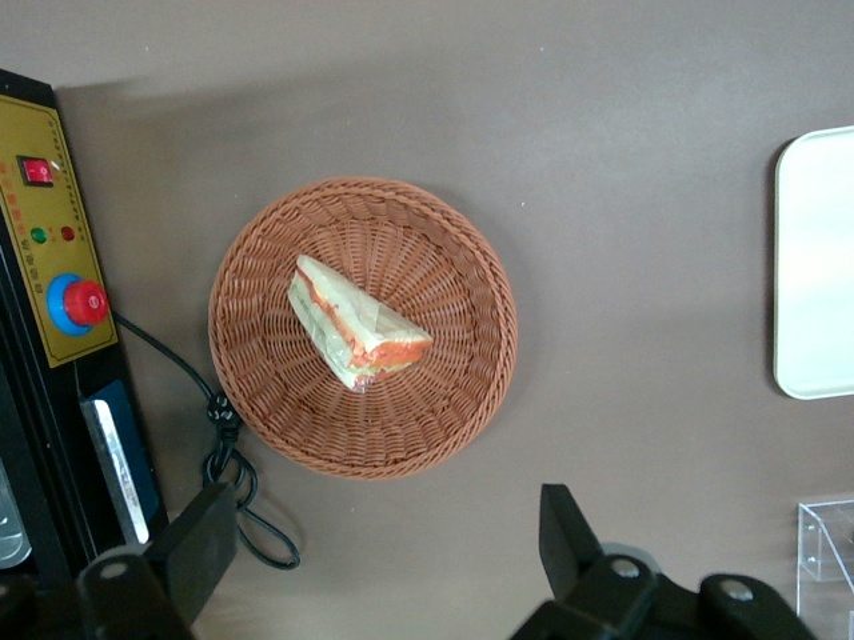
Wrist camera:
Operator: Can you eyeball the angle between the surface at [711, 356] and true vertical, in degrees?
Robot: About 90 degrees
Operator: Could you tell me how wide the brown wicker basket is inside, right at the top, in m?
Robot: About 0.273 metres
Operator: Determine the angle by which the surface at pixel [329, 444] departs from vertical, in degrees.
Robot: About 34 degrees
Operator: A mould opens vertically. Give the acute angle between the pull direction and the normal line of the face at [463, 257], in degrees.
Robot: About 61 degrees
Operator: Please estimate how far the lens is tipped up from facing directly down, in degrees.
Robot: About 12 degrees
